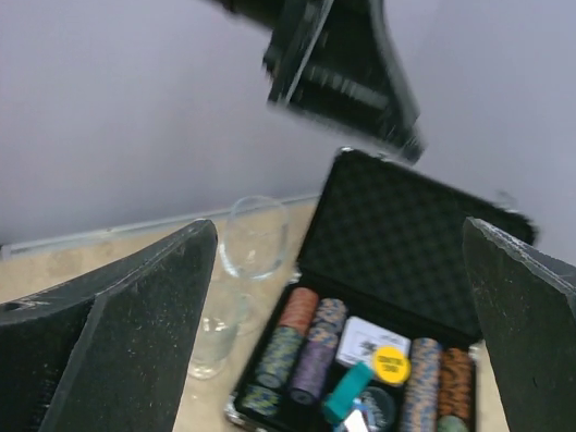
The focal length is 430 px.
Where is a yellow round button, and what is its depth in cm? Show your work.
Location: (390, 363)
Endpoints: (391, 346), (391, 384)
Size in pixels = 384 - 346 = 38 px
Physical size ~ 5.0 cm
Depth = focal length * physical size / size in pixels = 430 * 5.0 / 38 = 56.6 cm
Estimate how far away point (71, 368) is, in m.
0.071
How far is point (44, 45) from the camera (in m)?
0.488
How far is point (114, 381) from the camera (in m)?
0.084
